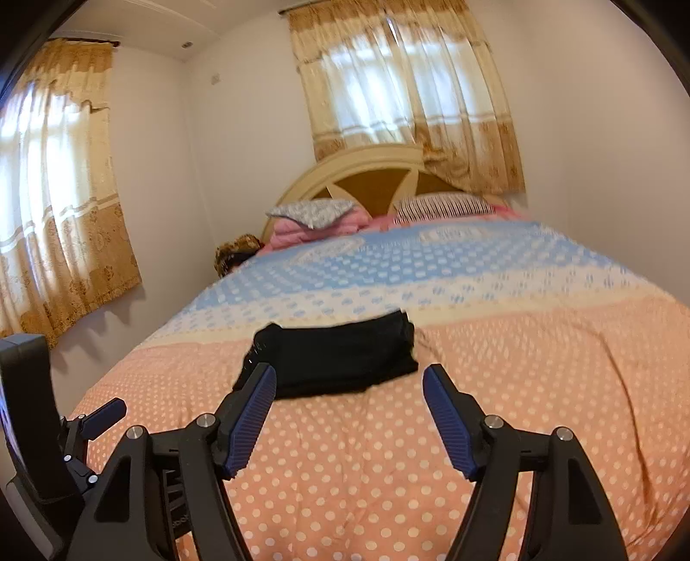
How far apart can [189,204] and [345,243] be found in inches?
58.07

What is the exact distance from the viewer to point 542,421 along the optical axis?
206 millimetres

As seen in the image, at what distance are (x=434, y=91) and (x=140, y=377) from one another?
218.0 centimetres

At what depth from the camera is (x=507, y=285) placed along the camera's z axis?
0.544 meters

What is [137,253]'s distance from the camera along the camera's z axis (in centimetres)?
130.1

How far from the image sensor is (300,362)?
0.409 m

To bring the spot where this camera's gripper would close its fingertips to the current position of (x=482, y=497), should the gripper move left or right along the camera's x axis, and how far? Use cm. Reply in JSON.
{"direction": "right", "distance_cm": 3.2}

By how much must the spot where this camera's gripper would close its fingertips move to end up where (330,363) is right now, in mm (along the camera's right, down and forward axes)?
(-28, 60, 266)

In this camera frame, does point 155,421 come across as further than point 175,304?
No

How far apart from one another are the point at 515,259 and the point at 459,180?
1.165m

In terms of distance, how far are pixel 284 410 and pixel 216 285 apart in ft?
3.220

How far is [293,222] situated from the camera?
1466mm

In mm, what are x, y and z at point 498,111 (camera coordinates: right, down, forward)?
(1073, -1337, 1318)

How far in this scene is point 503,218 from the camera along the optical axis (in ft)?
3.912

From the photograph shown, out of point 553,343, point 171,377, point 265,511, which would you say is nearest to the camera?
point 265,511

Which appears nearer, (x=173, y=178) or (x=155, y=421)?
(x=155, y=421)

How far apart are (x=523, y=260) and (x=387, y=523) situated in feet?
2.438

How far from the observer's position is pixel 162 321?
4.892ft

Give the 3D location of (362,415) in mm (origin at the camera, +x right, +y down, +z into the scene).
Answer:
(19, 146, 314)

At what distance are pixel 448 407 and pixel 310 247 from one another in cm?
128.5

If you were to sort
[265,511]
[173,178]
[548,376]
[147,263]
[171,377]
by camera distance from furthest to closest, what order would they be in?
[173,178], [147,263], [171,377], [548,376], [265,511]

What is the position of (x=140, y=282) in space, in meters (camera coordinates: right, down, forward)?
(-1.295, -0.108, 1.298)

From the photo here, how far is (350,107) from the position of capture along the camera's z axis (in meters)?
1.548

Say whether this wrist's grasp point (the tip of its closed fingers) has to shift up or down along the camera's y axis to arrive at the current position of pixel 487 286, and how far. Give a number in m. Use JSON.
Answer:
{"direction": "up", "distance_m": 0.065}

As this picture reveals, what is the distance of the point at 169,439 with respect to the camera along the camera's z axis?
0.066 metres

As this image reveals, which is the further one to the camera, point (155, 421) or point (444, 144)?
point (444, 144)

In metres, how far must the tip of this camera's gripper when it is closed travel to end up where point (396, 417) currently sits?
0.198
